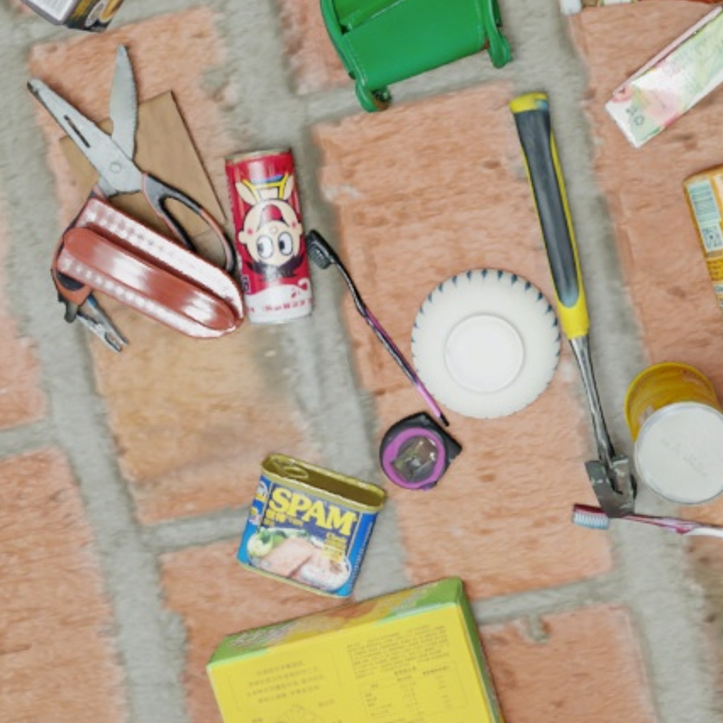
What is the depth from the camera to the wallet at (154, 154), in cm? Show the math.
Edge pixels: (141, 103), (215, 257)
Real size parallel to the image plane ≈ 13.5 cm
Size in pixels = √((215 - 141)² + (257 - 103)²) = 171 px
Focal length ≈ 1550 px
Depth = focal length · real size / size in pixels = 1550 · 13.5 / 171 = 122.4 cm
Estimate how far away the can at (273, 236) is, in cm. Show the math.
Edge pixels: (258, 151), (282, 323)
Real size parallel to the image plane ≈ 13.5 cm
Size in pixels = √((282 - 258)² + (323 - 151)²) = 174 px
Depth = focal length · real size / size in pixels = 1550 · 13.5 / 174 = 120.3 cm
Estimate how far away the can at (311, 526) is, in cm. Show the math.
Edge pixels: (251, 506), (366, 545)
Real size parallel to the image plane ≈ 9.6 cm
Size in pixels = √((366 - 251)² + (545 - 506)²) = 121 px
Depth = focal length · real size / size in pixels = 1550 · 9.6 / 121 = 123.0 cm
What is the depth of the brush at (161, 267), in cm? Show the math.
Edge pixels: (67, 228), (237, 329)
Real size parallel to the image plane ≈ 15.0 cm
Size in pixels = √((237 - 67)² + (329 - 228)²) = 198 px
Depth = focal length · real size / size in pixels = 1550 · 15.0 / 198 = 117.4 cm
